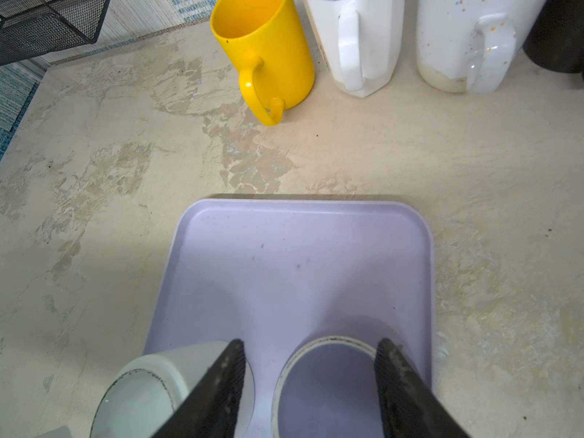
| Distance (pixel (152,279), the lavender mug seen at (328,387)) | 25.6 cm |
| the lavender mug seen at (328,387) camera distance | 12.9 cm |
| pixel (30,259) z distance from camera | 40.7 cm |
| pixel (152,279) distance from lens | 30.7 cm |
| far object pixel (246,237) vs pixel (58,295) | pixel (58,295) |
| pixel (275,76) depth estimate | 24.9 cm |
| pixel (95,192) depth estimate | 39.8 cm |
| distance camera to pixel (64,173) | 44.6 cm |
